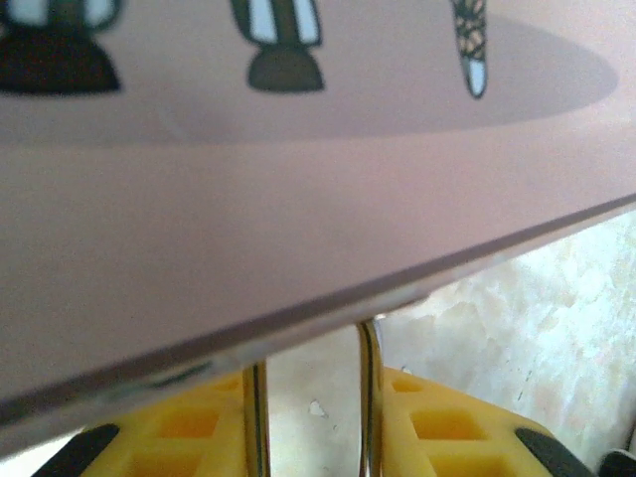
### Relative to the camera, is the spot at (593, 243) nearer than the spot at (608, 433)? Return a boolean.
True

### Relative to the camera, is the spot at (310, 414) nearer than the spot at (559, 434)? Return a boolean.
True

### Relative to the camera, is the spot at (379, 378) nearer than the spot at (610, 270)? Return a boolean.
True

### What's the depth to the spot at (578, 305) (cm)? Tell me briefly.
Close to 28.3cm.

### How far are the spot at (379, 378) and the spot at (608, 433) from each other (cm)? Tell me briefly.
roughly 39.3cm

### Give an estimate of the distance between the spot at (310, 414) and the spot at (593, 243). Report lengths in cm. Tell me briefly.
Best guess: 25.6cm.

